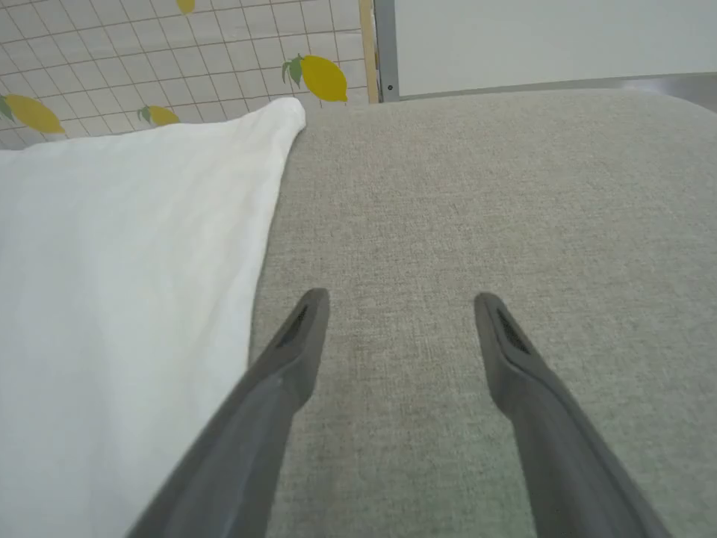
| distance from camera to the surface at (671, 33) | 756 millimeters |
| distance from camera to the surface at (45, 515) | 101 millimeters |
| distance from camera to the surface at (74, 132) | 773 millimeters |
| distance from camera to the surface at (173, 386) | 120 millimeters |
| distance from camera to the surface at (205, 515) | 51 millimeters |
